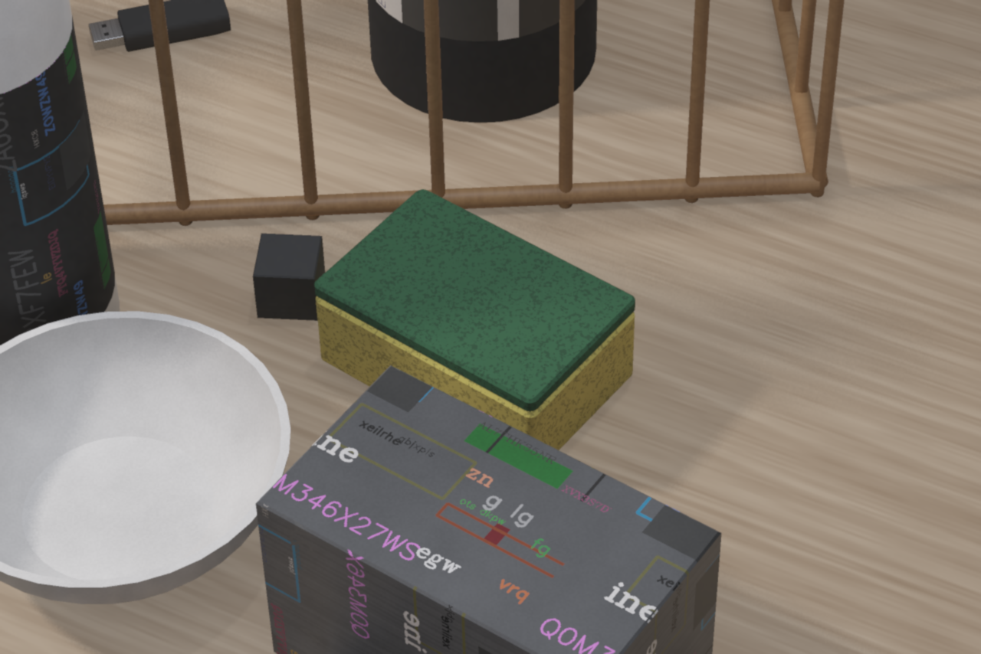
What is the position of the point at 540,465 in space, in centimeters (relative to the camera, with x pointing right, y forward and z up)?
(1.5, 77.5, -4.1)

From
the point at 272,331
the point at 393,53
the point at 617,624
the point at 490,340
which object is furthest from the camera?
the point at 393,53

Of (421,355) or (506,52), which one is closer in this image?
(421,355)

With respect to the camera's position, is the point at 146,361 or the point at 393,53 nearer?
the point at 146,361

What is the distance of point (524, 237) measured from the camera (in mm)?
948

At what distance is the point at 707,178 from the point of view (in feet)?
3.135

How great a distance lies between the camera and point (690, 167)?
94.7 cm

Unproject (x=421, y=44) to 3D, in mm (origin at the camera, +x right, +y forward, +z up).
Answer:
(-26, 972, 105)

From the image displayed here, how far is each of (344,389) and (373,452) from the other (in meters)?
0.120

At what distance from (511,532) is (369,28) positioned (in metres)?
0.307

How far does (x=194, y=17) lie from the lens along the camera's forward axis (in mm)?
1022

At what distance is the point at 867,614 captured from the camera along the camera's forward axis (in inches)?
32.57

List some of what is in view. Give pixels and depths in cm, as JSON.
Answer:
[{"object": "sponge", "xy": [477, 318], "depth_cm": 86.7}, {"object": "bowl", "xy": [130, 454], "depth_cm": 87.3}]

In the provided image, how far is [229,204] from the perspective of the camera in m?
0.950

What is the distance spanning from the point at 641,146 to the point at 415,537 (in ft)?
0.885

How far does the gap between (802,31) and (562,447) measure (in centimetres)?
19.6

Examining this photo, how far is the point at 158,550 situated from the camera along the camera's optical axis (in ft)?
2.771

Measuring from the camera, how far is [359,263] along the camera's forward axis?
88.6 centimetres
